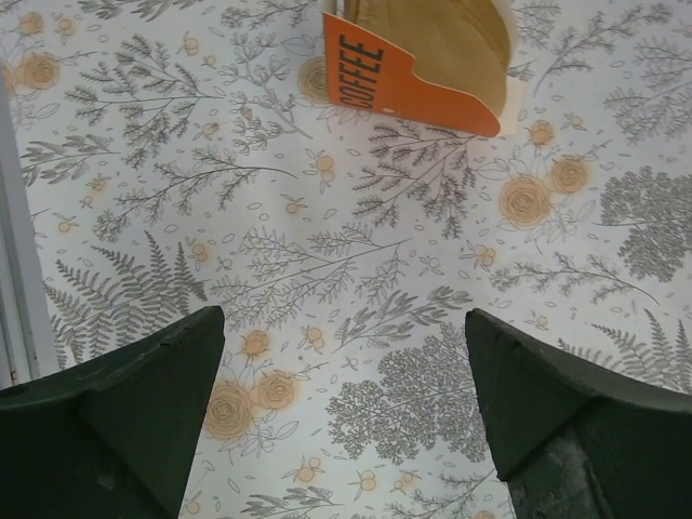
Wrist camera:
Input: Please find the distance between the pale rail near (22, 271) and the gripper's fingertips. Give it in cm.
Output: 30.5 centimeters
